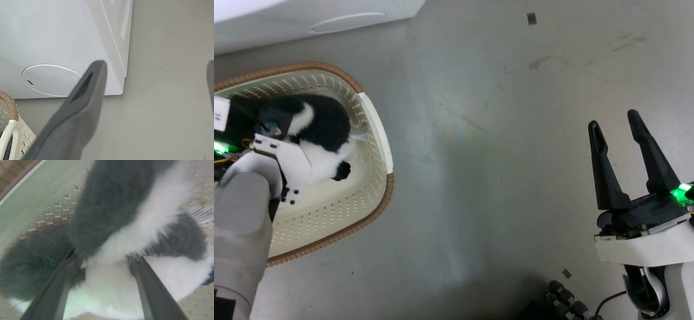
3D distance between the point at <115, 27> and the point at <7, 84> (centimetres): 22.5
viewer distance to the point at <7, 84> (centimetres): 50.5
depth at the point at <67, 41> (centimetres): 38.0
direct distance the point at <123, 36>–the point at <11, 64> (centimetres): 21.7
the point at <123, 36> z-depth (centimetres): 53.0
